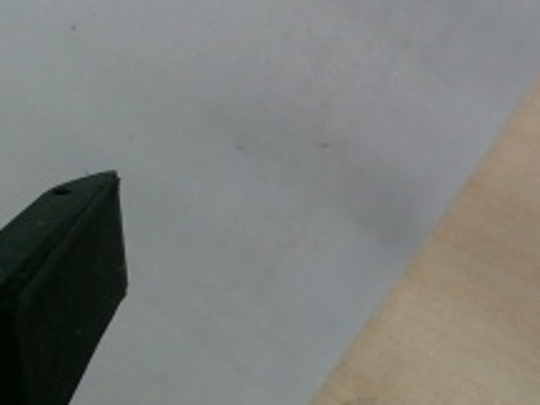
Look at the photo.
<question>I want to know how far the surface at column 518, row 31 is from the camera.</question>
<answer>0.166m.</answer>
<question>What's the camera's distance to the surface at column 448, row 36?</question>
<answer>0.169m.</answer>
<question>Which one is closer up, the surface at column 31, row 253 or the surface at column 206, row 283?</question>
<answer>The surface at column 31, row 253.</answer>
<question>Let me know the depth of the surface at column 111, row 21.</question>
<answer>0.183m.</answer>
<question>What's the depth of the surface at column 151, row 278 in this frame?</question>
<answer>0.195m.</answer>
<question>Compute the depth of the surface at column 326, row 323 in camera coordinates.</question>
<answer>0.188m.</answer>
